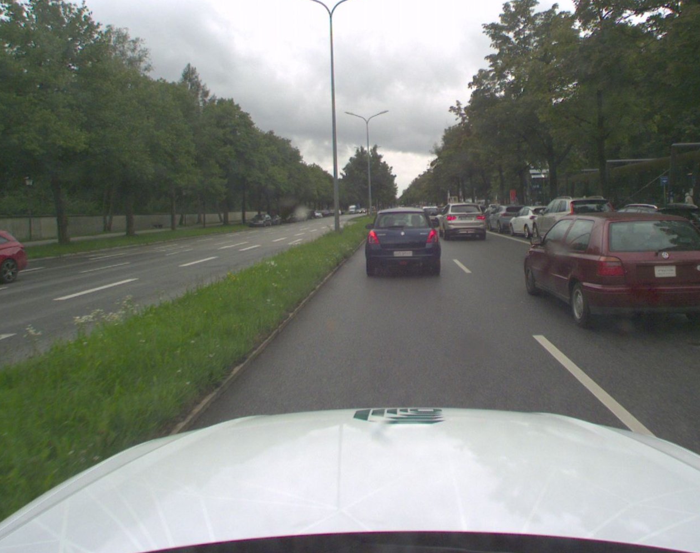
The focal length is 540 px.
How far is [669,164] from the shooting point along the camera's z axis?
33117mm

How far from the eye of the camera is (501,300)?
8627 mm

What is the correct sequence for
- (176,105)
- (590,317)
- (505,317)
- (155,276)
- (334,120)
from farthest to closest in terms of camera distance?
1. (176,105)
2. (334,120)
3. (155,276)
4. (505,317)
5. (590,317)

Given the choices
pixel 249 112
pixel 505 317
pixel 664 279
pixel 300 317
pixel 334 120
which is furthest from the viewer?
pixel 249 112

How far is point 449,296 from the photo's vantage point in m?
9.15

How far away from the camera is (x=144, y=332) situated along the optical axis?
5766 mm

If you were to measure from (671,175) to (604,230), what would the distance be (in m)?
27.5

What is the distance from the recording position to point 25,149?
72.8 feet

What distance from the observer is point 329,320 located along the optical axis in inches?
298

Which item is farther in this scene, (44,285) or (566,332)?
(44,285)

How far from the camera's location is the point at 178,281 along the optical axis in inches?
498

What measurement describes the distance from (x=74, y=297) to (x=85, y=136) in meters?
17.7

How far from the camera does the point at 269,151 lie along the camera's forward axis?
6999 centimetres

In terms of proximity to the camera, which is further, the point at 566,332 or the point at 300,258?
the point at 300,258

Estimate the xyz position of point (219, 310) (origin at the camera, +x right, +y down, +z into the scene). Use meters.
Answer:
(-1.58, 0.38, 6.90)

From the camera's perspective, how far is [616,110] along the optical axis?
760 inches

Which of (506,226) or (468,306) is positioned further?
(506,226)

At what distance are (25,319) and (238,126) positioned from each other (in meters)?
53.8

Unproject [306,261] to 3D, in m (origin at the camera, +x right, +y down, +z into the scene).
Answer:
(-0.93, -0.36, 12.08)

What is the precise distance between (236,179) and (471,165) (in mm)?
32928

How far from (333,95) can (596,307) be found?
17629mm

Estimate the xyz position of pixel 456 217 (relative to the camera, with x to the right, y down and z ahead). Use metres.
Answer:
(4.57, -2.47, 22.54)

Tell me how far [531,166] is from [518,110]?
11469 mm
